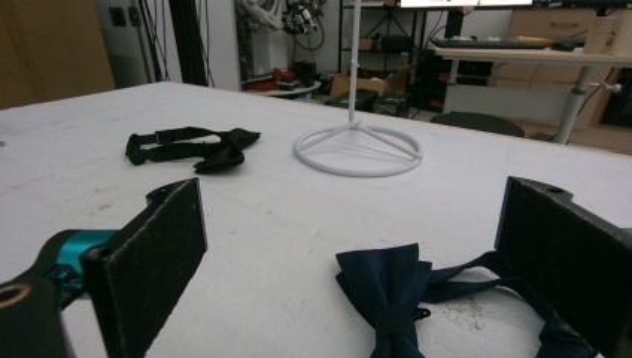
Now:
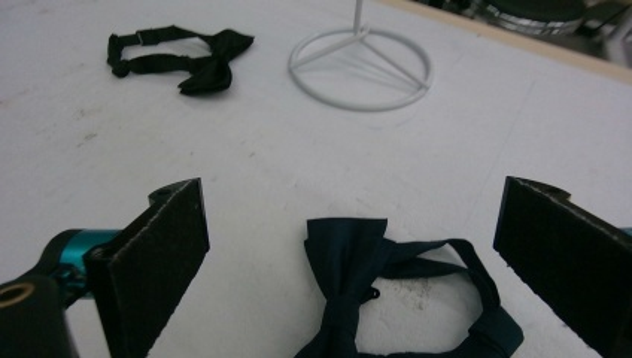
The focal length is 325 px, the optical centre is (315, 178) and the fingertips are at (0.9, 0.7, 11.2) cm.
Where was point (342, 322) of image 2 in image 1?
[401, 329]
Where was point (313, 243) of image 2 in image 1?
[348, 271]
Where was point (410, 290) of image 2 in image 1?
[460, 311]
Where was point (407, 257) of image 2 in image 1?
[447, 278]
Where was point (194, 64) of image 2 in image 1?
[209, 149]
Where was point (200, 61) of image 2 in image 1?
[215, 146]
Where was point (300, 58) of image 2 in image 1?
[304, 143]
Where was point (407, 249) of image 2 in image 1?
[445, 271]
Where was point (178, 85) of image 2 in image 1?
[193, 166]
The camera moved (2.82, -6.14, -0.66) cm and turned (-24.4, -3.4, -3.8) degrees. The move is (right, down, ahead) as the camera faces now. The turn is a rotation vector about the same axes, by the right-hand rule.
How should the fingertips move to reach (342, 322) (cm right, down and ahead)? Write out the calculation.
Match in image 1: (401, 329)
Lens distortion: small
Without the rotation = (401, 329) rotated by (24.4, 3.4, 3.8) degrees = (408, 187)
Parallax in y = 187 − 322 = -135 px
Pixels from centre = 187 − 178 = 9 px
Depth = (focal length × move down − pixels from centre × move ahead) ÷ parallax = (325 × (-6.14) − 9 × (-0.66)) ÷ (-135) = (-1995.5 − (-5.94)) ÷ (-135) = -1989.56 ÷ (-135) = 14.7 cm
Right of the camera = (x − centre x) × depth ÷ focal length = (342 − 315) × 14.7 ÷ 325 = 1.2 cm
Down from the camera = (y − centre y) × depth ÷ focal length = (322 − 178) × 14.7 ÷ 325 = 6.5 cm
From the fingertips = (right, down, depth) − fingertips = (1.2, 6.5, 14.7) − (0.9, 0.7, 11.2) = (0.3, 5.8, 3.5) cm
Would closing now pinch that exact spot? no
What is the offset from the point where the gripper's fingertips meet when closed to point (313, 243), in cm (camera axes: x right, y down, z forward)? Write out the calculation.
Match in image 1: (348, 271)
Lens distortion: small
Without the rotation = (348, 271) rotated by (24.4, 3.4, 3.8) degrees = (365, 133)
Parallax in y = 133 − 243 = -110 px
Pixels from centre = 133 − 178 = -45 px
Depth = (focal length × move down − pixels from centre × move ahead) ÷ parallax = (325 × (-6.14) − (-45) × (-0.66)) ÷ (-110) = (-1995.5 − 29.7) ÷ (-110) = -2025.2 ÷ (-110) = 18.4 cm
Right of the camera = (x − centre x) × depth ÷ focal length = (313 − 315) × 18.4 ÷ 325 = -0.1 cm
Down from the camera = (y − centre y) × depth ÷ focal length = (243 − 178) × 18.4 ÷ 325 = 3.7 cm
From the fingertips = (right, down, depth) − fingertips = (-0.1, 3.7, 18.4) − (0.9, 0.7, 11.2) = (-1.0, 3.0, 7.2) cm
Would closing now pinch that exact spot? no
